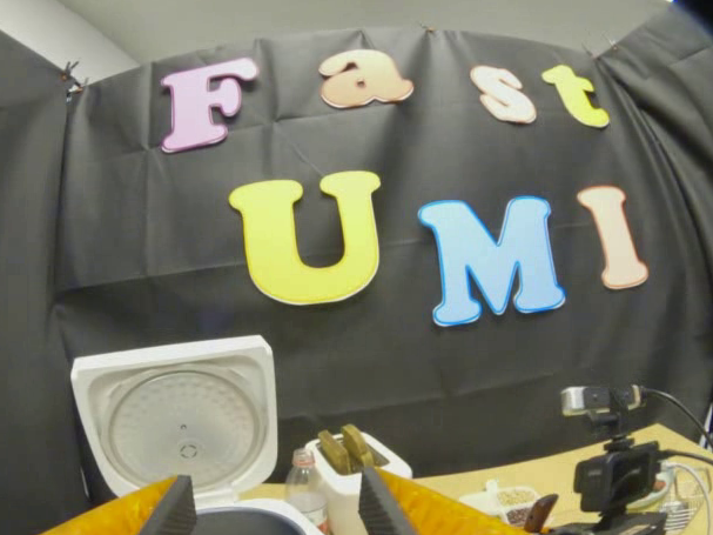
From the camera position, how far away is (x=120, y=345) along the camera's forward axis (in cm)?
78.1

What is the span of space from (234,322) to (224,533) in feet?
1.785

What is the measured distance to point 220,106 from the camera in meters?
0.944

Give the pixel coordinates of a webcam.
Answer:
(596,401)

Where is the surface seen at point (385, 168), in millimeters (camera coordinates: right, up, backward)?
(83, 285, -932)

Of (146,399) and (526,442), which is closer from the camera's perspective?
(146,399)

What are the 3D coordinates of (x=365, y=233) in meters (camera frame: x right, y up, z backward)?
(0.024, 0.092, -0.893)

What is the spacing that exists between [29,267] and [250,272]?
1.929 feet

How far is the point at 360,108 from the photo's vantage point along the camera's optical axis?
0.962 meters

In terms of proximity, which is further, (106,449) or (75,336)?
(75,336)

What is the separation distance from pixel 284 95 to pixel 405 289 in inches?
27.22

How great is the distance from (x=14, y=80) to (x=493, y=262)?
146.9 cm

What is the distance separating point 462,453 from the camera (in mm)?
822

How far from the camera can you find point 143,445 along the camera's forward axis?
37.2cm

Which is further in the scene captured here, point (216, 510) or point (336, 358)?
point (336, 358)

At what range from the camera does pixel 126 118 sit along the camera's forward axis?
2.996 feet

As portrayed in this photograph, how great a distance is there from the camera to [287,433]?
80.7 centimetres

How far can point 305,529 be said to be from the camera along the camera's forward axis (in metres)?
0.357
